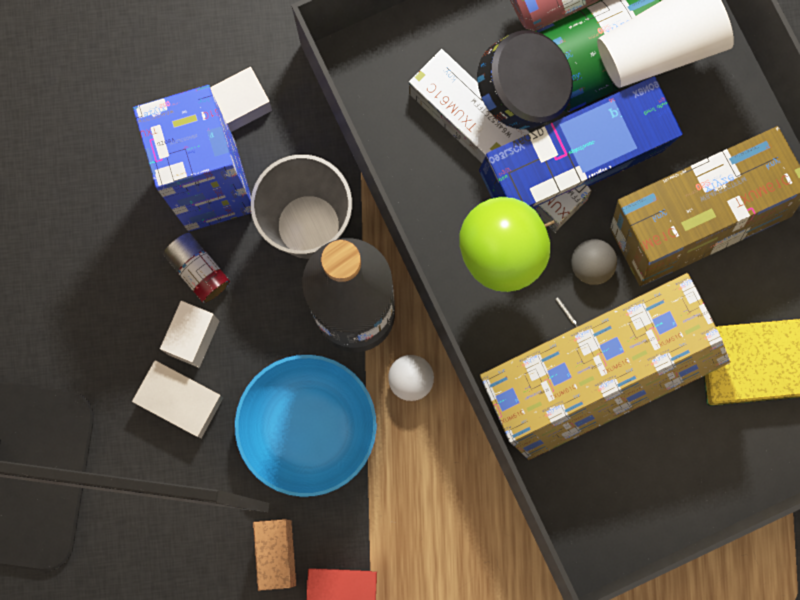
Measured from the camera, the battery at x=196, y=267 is 1.54m away.
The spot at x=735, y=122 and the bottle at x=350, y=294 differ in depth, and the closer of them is the bottle at x=350, y=294.
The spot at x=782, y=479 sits 1.53m from the camera.
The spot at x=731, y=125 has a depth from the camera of 1.58m.
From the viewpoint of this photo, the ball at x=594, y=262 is 1.52m away.
